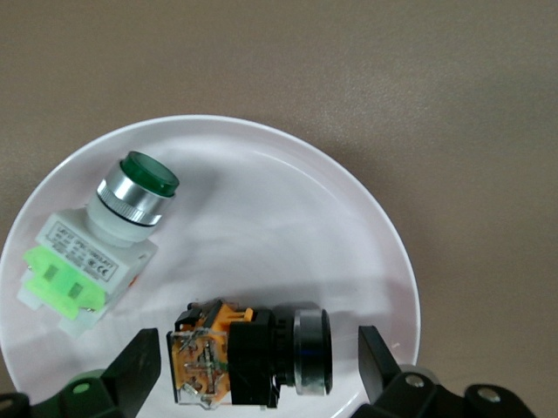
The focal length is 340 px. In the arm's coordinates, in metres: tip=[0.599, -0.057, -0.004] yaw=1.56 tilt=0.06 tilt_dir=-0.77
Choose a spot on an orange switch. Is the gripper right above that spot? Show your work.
Orange switch: pixel (248, 353)
Where the gripper would land: (258, 333)
Gap right in the image ≈ -0.001 m
Gap up in the image ≈ 0.007 m (measured in the arm's xy plane; from this camera angle, the point appears below the landing spot)
Image right, in the arm's axes = (cos(yaw), sin(yaw)) = (cos(1.56), sin(1.56)) = (0.011, 1.000)
Image up, in the arm's axes = (-sin(yaw), cos(yaw)) = (-1.000, 0.011)
Move = gap right × image right + gap up × image up = -0.001 × (0.011, 1.000) + 0.007 × (-1.000, 0.011) = (-0.007, -0.001) m
Target = tip + move = (0.599, -0.057) + (-0.007, -0.001) = (0.592, -0.058) m
Length of the move = √((-0.007)² + (-0.001)²) = 0.007 m
Lined up (within 0.02 m)? 0.007 < 0.02, so yes
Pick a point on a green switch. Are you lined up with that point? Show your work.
Green switch: pixel (96, 248)
Where the gripper would land: (258, 333)
Gap right in the image ≈ -0.060 m
Gap up in the image ≈ 0.051 m
Image right, in the arm's axes = (cos(yaw), sin(yaw)) = (cos(1.56), sin(1.56)) = (0.011, 1.000)
Image up, in the arm's axes = (-sin(yaw), cos(yaw)) = (-1.000, 0.011)
Move = gap right × image right + gap up × image up = -0.060 × (0.011, 1.000) + 0.051 × (-1.000, 0.011) = (-0.052, -0.059) m
Target = tip + move = (0.599, -0.057) + (-0.052, -0.059) = (0.547, -0.116) m
Length of the move = √((-0.052)² + (-0.059)²) = 0.079 m
Lined up (within 0.02 m)? 0.079 ≥ 0.02, so no
